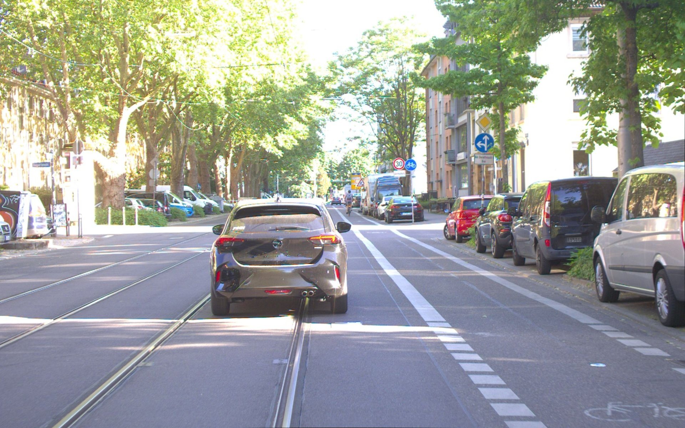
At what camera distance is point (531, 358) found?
11.4 metres

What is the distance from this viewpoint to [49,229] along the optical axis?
41.4 m

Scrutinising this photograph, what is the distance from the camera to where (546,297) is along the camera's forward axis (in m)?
18.2

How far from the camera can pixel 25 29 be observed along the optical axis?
64250 millimetres

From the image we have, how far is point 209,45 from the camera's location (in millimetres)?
58612

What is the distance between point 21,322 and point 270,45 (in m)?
51.9

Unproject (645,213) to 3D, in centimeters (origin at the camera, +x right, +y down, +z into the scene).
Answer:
(377, 5, 1509)

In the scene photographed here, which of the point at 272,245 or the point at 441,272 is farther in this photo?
the point at 441,272

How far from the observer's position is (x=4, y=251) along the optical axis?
33596mm

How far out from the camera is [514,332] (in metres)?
13.5

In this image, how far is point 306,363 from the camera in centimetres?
1082

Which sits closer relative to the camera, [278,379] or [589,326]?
[278,379]

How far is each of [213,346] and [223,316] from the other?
2.22 m

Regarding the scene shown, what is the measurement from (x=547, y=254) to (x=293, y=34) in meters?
47.2

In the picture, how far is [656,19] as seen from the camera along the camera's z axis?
2073cm

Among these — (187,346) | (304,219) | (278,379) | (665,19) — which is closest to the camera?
(278,379)

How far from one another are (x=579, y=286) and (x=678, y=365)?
8.96 metres

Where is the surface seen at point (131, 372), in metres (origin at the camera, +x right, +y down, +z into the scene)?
(-1.78, 1.37, 10.41)

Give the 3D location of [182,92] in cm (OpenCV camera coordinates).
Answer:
(-1027, -756, 7933)

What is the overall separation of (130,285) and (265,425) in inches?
504

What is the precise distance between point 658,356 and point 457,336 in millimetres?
2234

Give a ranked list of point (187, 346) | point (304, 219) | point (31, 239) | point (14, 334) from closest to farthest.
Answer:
1. point (187, 346)
2. point (14, 334)
3. point (304, 219)
4. point (31, 239)

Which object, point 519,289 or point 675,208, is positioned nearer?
point 675,208
